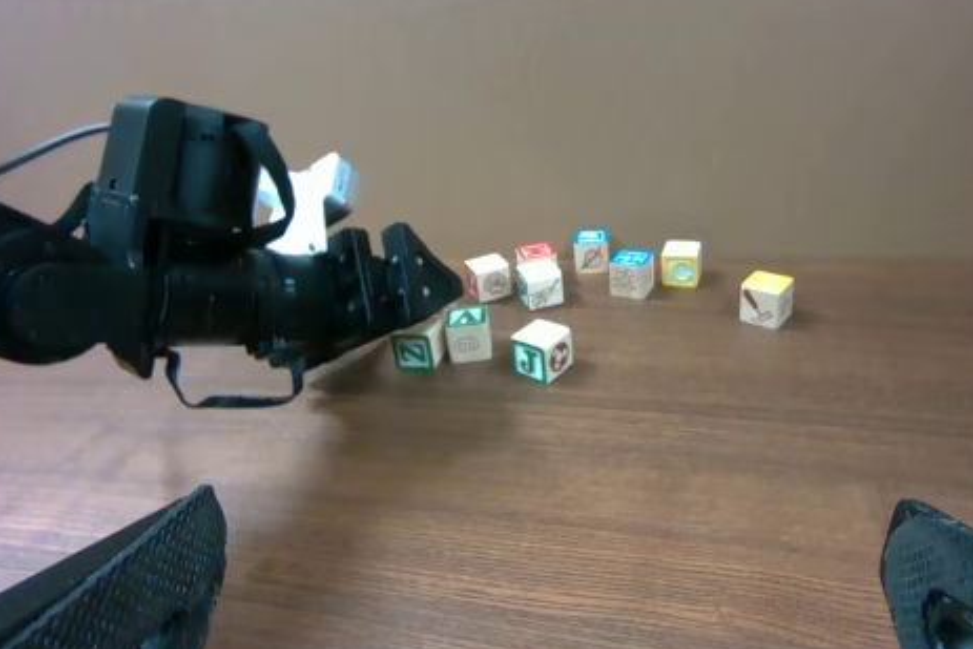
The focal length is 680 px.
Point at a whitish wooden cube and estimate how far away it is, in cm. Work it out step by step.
Position in the image: (541, 345)
Edge pixels: (542, 320), (542, 381)
Size in pixels = 381 - 320 = 61 px
Physical size ~ 4.2 cm
Distance = focal length * physical size / size in pixels = 680 * 4.2 / 61 = 46.8 cm
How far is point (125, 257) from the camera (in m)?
0.312
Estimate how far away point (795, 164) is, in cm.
57.6
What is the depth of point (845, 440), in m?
0.386
